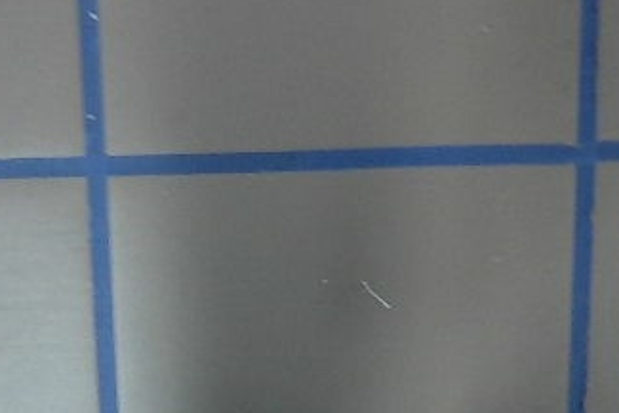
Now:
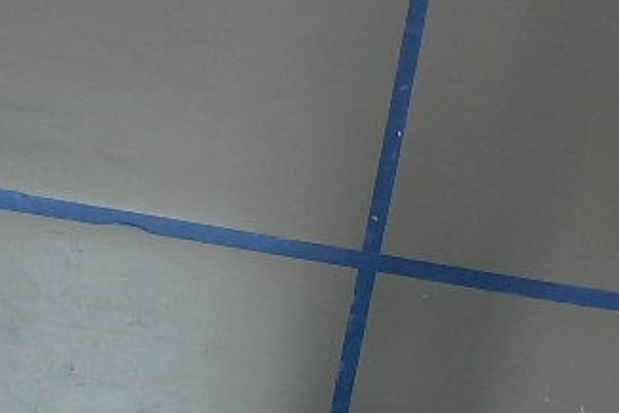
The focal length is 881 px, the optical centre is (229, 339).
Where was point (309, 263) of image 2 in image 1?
[32, 182]
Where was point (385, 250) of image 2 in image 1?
[111, 150]
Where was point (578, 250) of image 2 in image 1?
[320, 109]
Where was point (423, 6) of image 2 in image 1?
out of view
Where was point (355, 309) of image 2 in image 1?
[94, 223]
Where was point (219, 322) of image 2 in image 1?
out of view
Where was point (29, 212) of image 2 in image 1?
out of view
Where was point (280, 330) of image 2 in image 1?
[19, 262]
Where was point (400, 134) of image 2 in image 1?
[97, 18]
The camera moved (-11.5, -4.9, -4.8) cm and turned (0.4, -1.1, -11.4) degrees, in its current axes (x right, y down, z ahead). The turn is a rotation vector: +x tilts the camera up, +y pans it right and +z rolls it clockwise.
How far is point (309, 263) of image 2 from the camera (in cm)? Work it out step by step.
Match in image 1: (32, 182)
Lens distortion: small
Without the rotation = (32, 182) rotated by (-0.4, 1.1, 11.4) degrees = (84, 155)
Shift in x = 84 - 309 = -225 px
Pixels from centre = 84 - 229 = -145 px
Depth = (focal length * move right - pixels from centre * move ahead) / shift = (881 * (-11.5) - (-145) * (-4.8)) / (-225) = (-10131.5 - 696) / (-225) = -10827.5 / (-225) = 48.1 cm
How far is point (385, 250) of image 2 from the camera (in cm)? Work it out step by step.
Match in image 1: (111, 150)
Lens distortion: small
Without the rotation = (111, 150) rotated by (-0.4, 1.1, 11.4) degrees = (167, 139)
Shift in x = 167 - 385 = -218 px
Pixels from centre = 167 - 229 = -62 px
Depth = (focal length * move right - pixels from centre * move ahead) / shift = (881 * (-11.5) - (-62) * (-4.8)) / (-218) = (-10131.5 - 297.6) / (-218) = -10429.1 / (-218) = 47.8 cm
